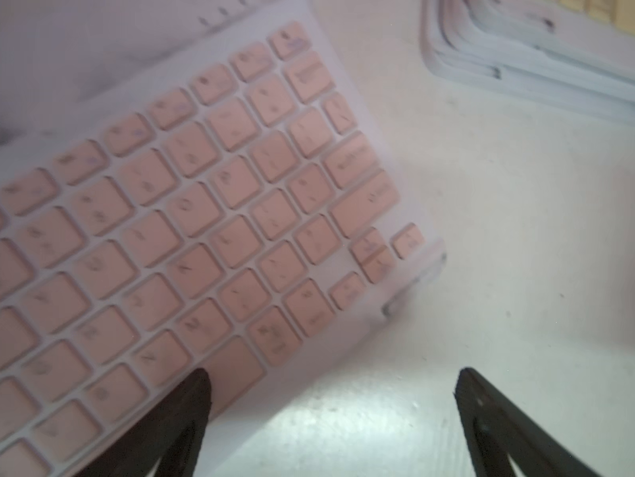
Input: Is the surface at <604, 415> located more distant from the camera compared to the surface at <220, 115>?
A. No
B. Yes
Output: B.
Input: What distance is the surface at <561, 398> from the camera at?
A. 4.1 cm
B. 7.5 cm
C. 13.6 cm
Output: C.
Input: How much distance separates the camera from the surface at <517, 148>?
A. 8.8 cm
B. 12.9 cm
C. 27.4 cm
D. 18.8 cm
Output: B.
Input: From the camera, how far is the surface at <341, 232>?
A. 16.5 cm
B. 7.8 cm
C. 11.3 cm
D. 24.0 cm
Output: C.
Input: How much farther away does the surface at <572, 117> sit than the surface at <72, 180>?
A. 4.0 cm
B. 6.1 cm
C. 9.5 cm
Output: A.
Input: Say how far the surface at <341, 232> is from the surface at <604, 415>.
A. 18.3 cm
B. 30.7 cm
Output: A.
